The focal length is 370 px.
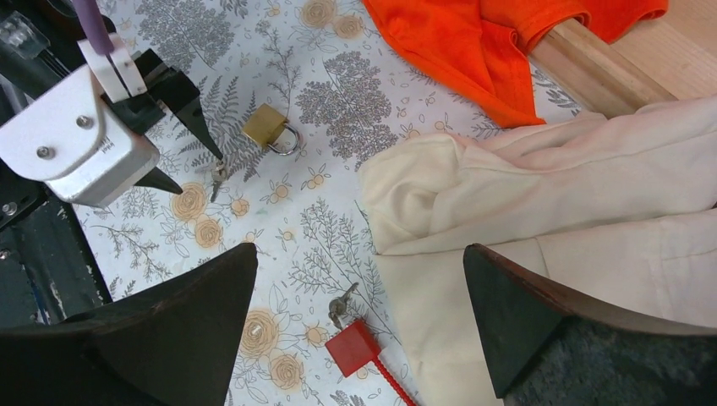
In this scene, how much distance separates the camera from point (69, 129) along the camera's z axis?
15.5 cm

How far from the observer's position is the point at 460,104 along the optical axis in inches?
12.95

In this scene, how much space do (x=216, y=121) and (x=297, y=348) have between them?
239 millimetres

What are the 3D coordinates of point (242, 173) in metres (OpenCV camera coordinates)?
(-0.117, -0.032, 0.356)

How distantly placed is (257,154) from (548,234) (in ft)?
0.869

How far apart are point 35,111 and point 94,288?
0.878 ft

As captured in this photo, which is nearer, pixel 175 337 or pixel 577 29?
pixel 175 337

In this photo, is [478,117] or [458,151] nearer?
[458,151]

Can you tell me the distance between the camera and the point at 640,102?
0.831 ft

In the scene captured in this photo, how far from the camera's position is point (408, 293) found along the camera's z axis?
10.04 inches

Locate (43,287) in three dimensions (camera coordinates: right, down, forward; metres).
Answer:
(-0.325, 0.082, 0.368)

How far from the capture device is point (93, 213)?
380mm

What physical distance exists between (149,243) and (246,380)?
0.544 feet

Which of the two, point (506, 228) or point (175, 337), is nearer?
point (175, 337)

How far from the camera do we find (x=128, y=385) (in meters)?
0.070

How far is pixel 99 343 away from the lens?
6.2 cm

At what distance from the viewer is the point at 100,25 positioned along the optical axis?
0.135 metres

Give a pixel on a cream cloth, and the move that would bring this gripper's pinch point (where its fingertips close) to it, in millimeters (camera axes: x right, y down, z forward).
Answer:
[550, 187], offset (114, -30, 68)
